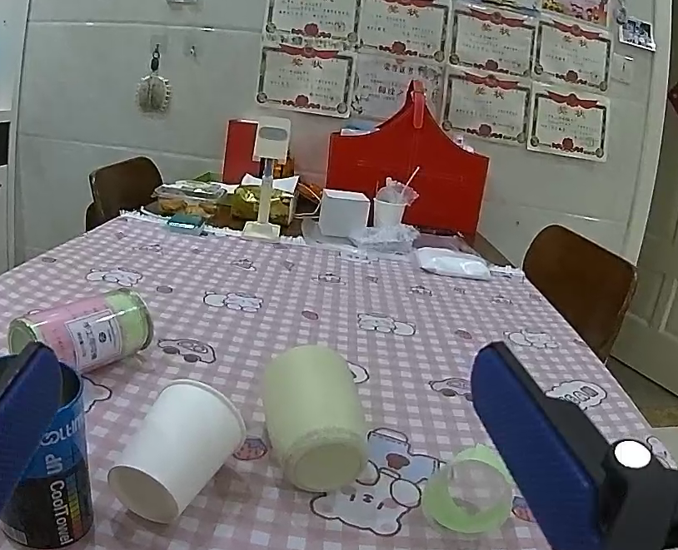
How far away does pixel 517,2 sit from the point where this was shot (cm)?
About 130.7 cm.

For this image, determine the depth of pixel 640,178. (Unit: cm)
It's roughly 146.5 cm from the lens.

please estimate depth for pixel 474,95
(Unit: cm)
About 140.0 cm from the camera.

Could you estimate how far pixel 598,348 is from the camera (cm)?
88.0 cm.

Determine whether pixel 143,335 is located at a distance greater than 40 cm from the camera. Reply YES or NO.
YES

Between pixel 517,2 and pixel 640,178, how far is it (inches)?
27.1 in

